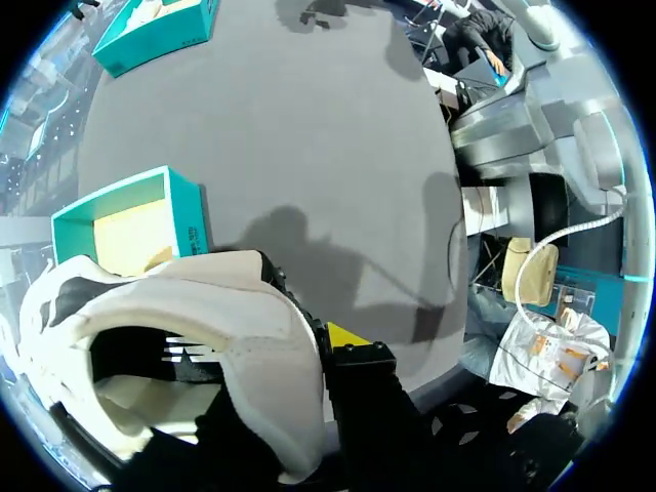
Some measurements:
From where the camera stands, is the spot at x=467, y=193 or the spot at x=263, y=197 closer?
The spot at x=263, y=197.
Say how far the spot at x=271, y=93 is from the spot at x=263, y=197. I need it in cm.
22.4 cm.
what is distance between the spot at x=149, y=243 and the spot at x=268, y=107
I need it in cm.
35.3 cm.
distance from camera to the spot at x=149, y=243? I need it in cm.
32.0 cm.
